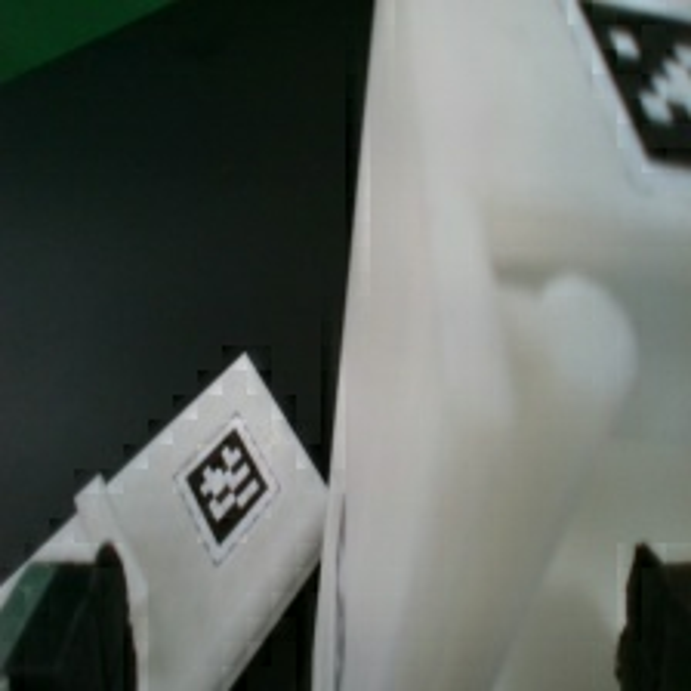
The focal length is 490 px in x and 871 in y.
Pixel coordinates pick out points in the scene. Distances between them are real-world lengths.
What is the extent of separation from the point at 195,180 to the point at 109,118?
56mm

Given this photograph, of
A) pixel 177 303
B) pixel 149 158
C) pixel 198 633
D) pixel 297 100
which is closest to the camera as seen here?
pixel 198 633

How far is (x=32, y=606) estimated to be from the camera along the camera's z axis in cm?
6.7

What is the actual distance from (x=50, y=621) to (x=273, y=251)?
177mm

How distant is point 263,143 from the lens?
0.273 meters

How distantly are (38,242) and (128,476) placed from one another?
100 mm

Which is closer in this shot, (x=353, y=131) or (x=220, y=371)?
(x=220, y=371)

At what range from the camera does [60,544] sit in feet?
0.492

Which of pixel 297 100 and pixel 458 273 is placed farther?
pixel 297 100

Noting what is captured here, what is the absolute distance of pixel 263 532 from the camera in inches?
6.35

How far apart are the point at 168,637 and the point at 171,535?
0.019 meters

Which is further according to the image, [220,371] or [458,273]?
[220,371]

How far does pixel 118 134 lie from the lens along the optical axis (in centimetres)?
26.0

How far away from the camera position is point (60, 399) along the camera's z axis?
186mm

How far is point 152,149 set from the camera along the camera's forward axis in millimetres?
258

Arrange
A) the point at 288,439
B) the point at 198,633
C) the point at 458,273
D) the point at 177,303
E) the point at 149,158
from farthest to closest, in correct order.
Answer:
the point at 149,158
the point at 177,303
the point at 288,439
the point at 198,633
the point at 458,273

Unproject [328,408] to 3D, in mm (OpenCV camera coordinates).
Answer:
(-9, 16, 202)

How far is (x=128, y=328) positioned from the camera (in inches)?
8.08

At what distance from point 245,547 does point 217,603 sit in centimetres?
1.3

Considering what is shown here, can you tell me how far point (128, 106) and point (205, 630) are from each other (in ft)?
0.632

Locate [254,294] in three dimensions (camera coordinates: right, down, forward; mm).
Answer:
(-44, -12, 223)

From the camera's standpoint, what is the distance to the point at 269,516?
6.45 inches

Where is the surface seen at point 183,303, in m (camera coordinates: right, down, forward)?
(-0.074, -0.009, 0.215)
